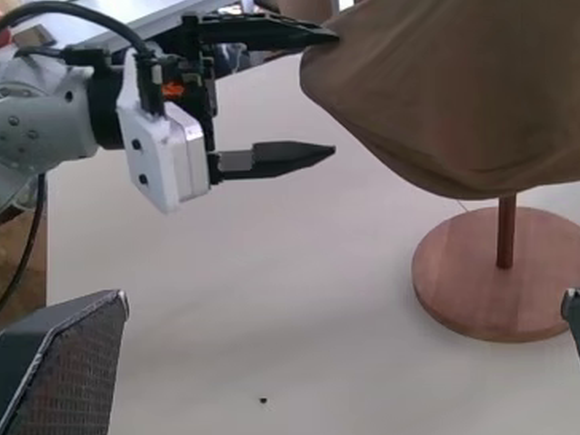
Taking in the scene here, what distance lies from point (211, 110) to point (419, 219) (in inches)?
9.76

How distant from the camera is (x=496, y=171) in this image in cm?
34.2

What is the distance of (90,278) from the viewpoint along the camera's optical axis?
0.582 m

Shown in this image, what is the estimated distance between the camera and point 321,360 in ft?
1.479

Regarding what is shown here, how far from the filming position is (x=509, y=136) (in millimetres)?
334

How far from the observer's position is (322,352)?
457 mm

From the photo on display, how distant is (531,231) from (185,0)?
0.941 metres

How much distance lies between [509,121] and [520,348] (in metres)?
0.174

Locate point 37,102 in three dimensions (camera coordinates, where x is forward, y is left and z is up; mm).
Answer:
(354, 143, 65)

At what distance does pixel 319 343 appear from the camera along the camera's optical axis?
465 millimetres

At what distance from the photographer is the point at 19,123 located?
0.357 m

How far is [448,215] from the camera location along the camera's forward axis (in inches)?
21.71

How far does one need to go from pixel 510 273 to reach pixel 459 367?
0.293 feet

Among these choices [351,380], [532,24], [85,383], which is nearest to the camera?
[85,383]

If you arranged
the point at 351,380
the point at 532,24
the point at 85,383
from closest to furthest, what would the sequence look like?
the point at 85,383
the point at 532,24
the point at 351,380

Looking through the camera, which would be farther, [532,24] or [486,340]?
[486,340]

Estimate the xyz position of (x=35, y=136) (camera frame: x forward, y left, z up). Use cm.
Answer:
(36.1, 14.7, 4.7)

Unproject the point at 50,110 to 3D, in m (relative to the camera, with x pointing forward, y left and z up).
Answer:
(0.354, 0.135, 0.060)

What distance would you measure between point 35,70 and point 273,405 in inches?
10.34

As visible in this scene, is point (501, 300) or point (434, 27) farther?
point (501, 300)

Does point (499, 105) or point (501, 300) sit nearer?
point (499, 105)

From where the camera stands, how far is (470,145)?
343 mm
